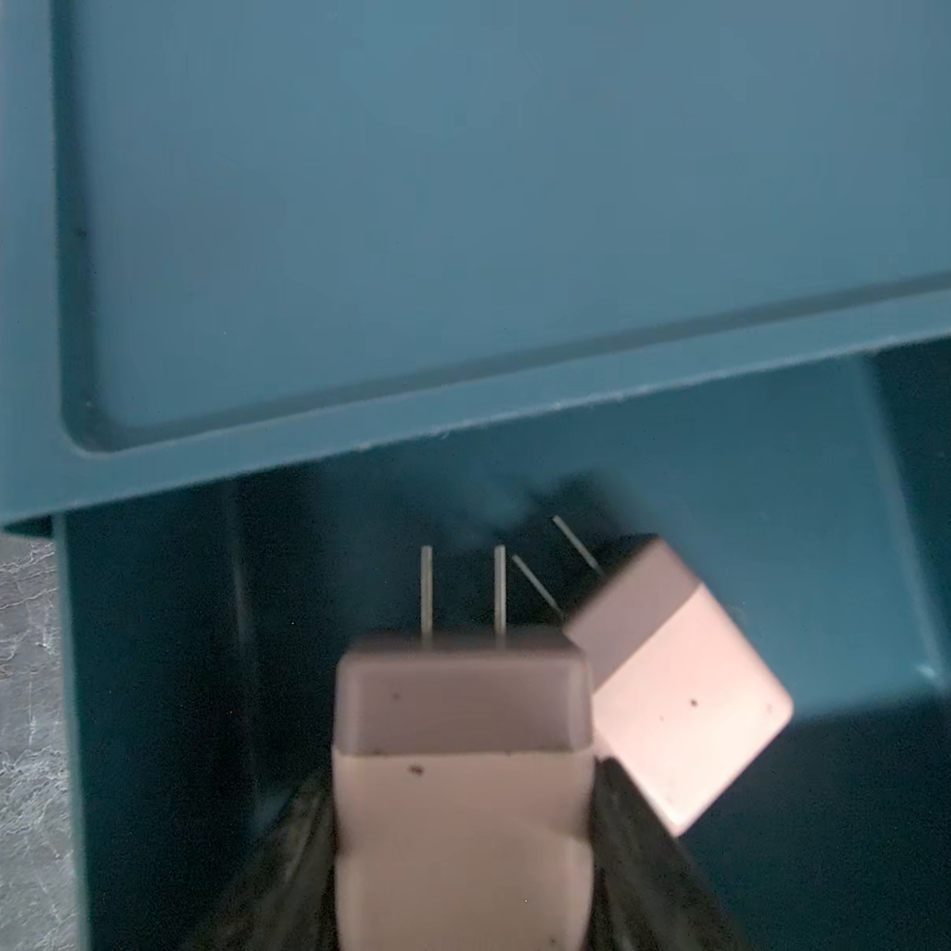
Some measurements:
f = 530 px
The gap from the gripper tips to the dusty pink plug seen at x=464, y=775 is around 0.02 m.
